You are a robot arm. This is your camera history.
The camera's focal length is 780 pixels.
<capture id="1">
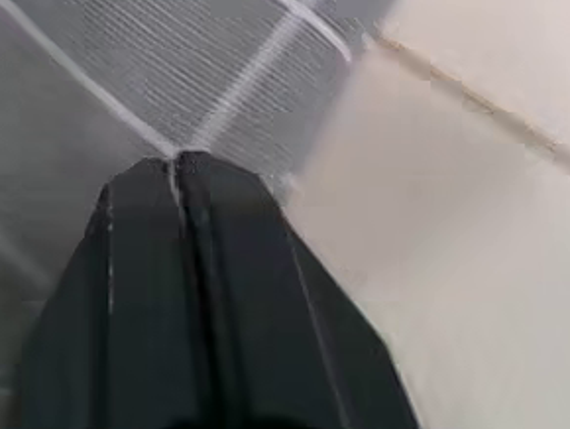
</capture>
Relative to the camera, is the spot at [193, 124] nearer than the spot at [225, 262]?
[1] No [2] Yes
[1] No
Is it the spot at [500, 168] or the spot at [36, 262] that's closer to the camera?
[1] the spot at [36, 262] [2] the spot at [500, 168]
[1] the spot at [36, 262]
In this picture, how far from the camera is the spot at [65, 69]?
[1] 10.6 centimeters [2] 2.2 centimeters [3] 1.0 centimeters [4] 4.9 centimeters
[1] 10.6 centimeters
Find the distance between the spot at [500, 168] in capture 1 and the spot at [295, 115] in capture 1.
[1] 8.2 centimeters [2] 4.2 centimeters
[1] 8.2 centimeters
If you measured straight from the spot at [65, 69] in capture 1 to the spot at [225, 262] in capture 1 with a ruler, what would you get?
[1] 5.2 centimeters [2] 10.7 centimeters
[1] 5.2 centimeters
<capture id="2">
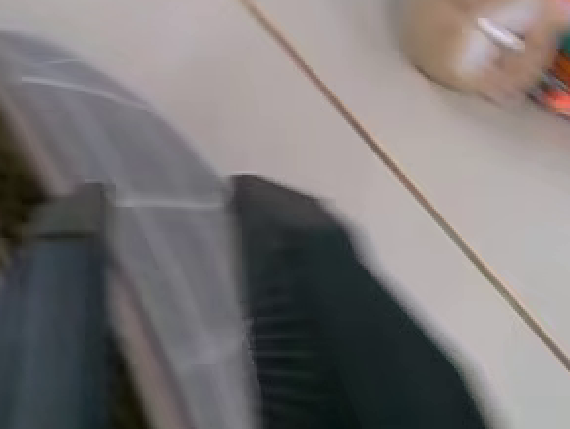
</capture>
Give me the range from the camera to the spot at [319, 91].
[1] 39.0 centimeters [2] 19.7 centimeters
[1] 39.0 centimeters
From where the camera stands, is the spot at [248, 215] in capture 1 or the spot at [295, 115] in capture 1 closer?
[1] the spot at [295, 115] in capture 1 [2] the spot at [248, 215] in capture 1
[2] the spot at [248, 215] in capture 1
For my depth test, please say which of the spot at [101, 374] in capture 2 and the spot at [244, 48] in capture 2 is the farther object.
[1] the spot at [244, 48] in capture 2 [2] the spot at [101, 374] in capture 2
[1] the spot at [244, 48] in capture 2
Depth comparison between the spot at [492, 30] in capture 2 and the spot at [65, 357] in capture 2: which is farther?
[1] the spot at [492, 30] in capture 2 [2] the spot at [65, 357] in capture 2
[1] the spot at [492, 30] in capture 2
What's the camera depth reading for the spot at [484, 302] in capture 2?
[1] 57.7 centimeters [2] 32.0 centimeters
[2] 32.0 centimeters
